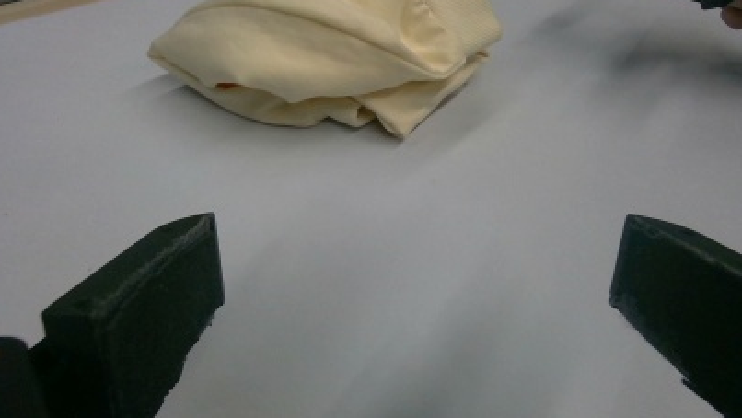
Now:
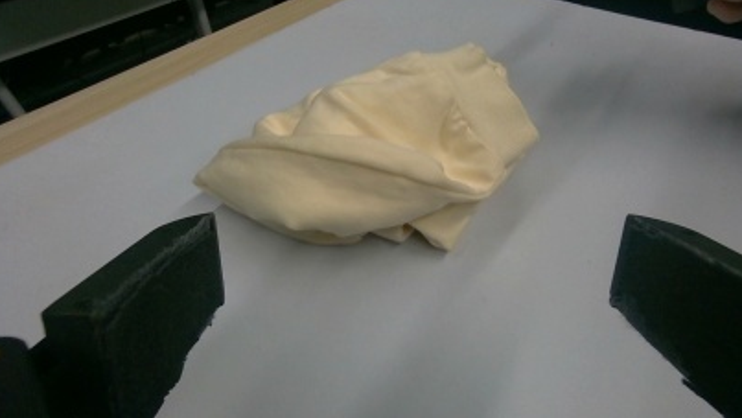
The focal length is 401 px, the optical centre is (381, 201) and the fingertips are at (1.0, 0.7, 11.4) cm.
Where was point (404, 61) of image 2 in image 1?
out of view
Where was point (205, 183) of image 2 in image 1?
[161, 54]
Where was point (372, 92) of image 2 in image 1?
out of view
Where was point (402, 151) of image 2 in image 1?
[357, 11]
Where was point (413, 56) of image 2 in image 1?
out of view
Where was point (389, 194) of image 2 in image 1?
[342, 56]
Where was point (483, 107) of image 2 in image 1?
out of view
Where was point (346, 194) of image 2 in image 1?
[297, 52]
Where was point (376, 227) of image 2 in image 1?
[327, 92]
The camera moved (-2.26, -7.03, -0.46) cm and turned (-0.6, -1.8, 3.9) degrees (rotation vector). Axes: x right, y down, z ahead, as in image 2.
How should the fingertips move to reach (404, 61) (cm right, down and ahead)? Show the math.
Same point in image 1: out of view, so can't triangulate
Depth ≈ 24.0 cm
Right of the camera = (x - centre x) × depth / focal length = (404 - 381) × 24.0 / 401 = 1.4 cm
Down from the camera = (y - centre y) × depth / focal length = (61 - 201) × 24.0 / 401 = -8.4 cm
Offset = (right, down, depth) - fingertips = (1.4, -8.4, 24.0) - (1.0, 0.7, 11.4) = (0.4, -9.1, 12.6) cm
Is that point where the fingertips would close? no
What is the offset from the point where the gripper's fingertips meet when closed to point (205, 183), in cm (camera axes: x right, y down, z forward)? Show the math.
Same point in image 1: (161, 54)
Lens distortion: small
With the camera's turn undone = (161, 54) rotated by (0.6, 1.8, -3.9) degrees = (167, 66)
Disparity in y = 66 - 183 = -117 px
Pixels from centre = 66 - 201 = -135 px
Depth = (focal length × move down - pixels from centre × move ahead) / disparity = (401 × (-7.03) - (-135) × (-0.46)) / (-117) = (-2819.03 - 62.1) / (-117) = -2881.13 / (-117) = 24.6 cm
Right of the camera = (x - centre x) × depth / focal length = (205 - 381) × 24.6 / 401 = -10.8 cm
Down from the camera = (y - centre y) × depth / focal length = (183 - 201) × 24.6 / 401 = -1.1 cm
Offset = (right, down, depth) - fingertips = (-10.8, -1.1, 24.6) - (1.0, 0.7, 11.4) = (-11.8, -1.8, 13.2) cm
Is that point where the fingertips would close? no
